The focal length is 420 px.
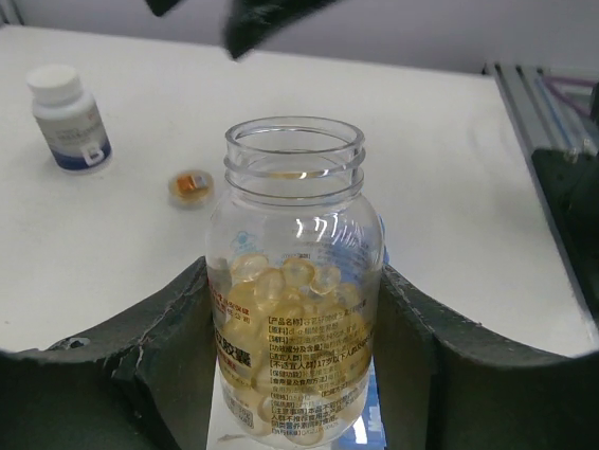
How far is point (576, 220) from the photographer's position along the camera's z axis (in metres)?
0.359

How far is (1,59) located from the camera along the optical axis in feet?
1.710

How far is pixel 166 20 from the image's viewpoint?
60.4 centimetres

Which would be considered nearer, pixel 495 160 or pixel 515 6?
pixel 495 160

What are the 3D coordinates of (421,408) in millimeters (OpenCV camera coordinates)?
(24, 37, 83)

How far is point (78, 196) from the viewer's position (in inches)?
14.31

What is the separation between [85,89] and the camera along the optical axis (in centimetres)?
35.4

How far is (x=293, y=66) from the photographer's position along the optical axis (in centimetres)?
54.6

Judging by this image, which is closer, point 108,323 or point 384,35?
point 108,323

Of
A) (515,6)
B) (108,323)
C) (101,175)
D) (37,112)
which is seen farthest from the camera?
(515,6)

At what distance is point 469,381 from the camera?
0.195ft

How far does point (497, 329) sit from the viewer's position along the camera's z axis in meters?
0.295

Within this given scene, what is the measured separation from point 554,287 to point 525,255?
0.109ft

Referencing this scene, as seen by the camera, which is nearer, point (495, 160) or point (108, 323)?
point (108, 323)

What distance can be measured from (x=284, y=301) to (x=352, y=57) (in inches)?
22.78

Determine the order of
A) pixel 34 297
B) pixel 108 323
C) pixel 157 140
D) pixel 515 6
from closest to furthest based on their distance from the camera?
pixel 108 323, pixel 34 297, pixel 157 140, pixel 515 6

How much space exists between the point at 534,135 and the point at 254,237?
473 mm

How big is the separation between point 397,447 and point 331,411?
22 mm

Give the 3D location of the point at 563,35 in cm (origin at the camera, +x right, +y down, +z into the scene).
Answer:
(35.7, -25.6, 55.3)

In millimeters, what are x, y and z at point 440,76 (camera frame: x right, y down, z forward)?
(188, -197, 547)

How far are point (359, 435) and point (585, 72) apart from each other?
2.004ft

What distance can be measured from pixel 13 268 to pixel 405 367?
322 mm

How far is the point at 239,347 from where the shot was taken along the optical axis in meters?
0.110
